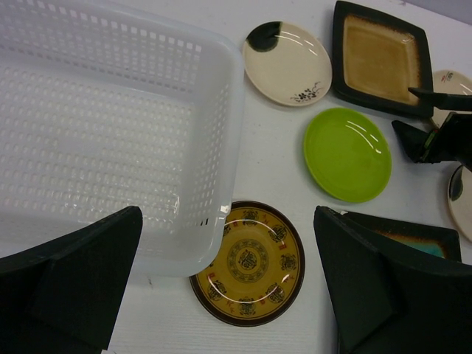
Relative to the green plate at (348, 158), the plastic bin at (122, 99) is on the left in the image.
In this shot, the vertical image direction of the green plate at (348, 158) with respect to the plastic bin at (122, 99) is down.
